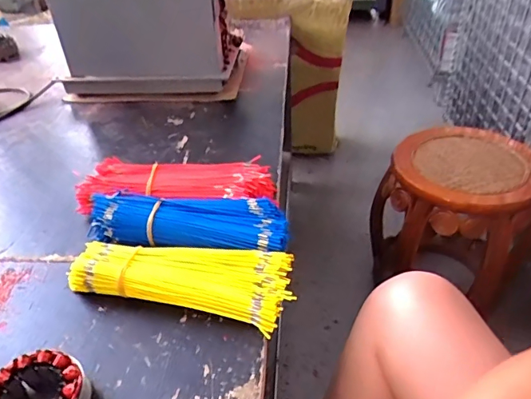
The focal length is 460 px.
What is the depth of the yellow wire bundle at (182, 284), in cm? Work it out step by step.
Edge pixels: (68, 278), (297, 297)
Actual size ≈ 26.2 cm
Size in the image = √((297 − 68)² + (297 − 278)²) = 230 px
Depth = focal length × actual size ÷ size in the image = 460 × 26.2 ÷ 230 = 52.4 cm
